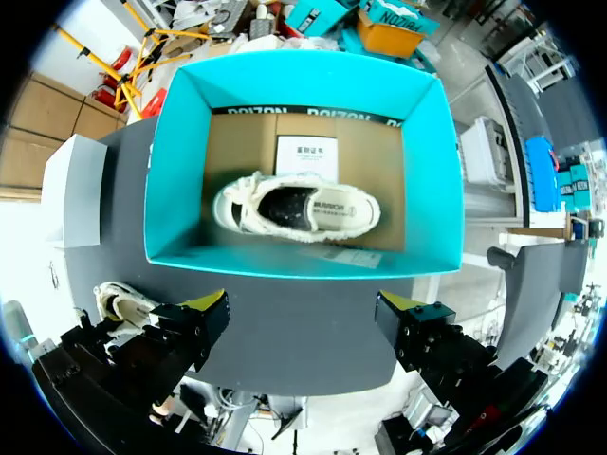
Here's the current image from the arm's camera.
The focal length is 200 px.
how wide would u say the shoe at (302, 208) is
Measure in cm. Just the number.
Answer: 8.8
